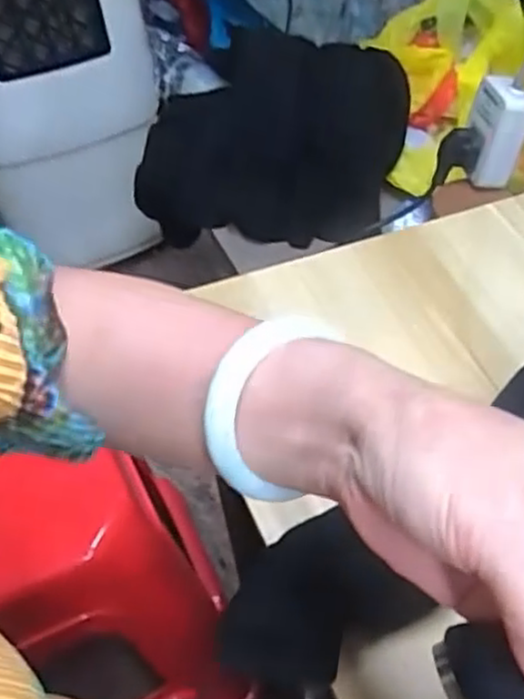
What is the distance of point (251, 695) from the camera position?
1.005m

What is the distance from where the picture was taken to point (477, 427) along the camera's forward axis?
188 millimetres

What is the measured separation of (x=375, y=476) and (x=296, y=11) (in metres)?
1.537

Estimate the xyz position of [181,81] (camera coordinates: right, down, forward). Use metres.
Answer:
(-0.092, -0.348, 1.026)

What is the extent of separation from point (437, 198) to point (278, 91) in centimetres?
31.7

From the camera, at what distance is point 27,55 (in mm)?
1216

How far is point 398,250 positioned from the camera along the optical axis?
0.599m

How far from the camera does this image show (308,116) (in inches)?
37.14

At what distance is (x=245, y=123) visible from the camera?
0.968 m

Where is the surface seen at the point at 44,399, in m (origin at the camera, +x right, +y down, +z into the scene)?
(-0.067, 0.018, 0.244)

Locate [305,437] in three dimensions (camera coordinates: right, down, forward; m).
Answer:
(0.016, 0.030, 0.233)

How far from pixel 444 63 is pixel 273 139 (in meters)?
0.232

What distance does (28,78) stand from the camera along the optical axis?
124.9cm

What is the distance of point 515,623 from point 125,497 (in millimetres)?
578

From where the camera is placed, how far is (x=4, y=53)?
3.963 feet

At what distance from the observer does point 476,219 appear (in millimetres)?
616
